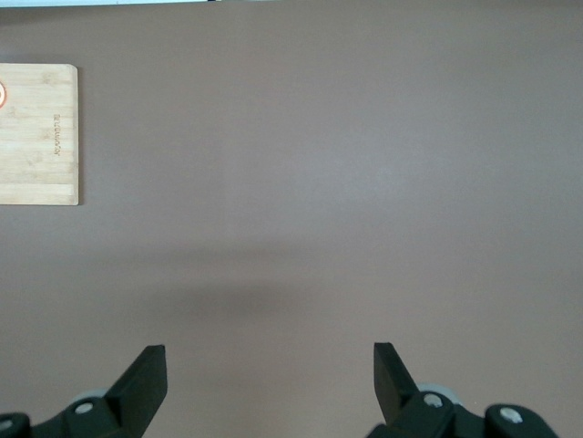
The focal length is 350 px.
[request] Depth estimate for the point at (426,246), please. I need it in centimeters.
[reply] 60.2 cm
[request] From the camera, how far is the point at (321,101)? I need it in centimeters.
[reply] 59.7 cm
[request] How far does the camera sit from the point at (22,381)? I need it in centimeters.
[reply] 63.6 cm
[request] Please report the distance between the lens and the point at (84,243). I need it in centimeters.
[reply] 62.1 cm
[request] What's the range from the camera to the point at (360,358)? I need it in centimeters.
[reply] 61.5 cm
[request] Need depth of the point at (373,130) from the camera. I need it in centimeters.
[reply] 59.6 cm
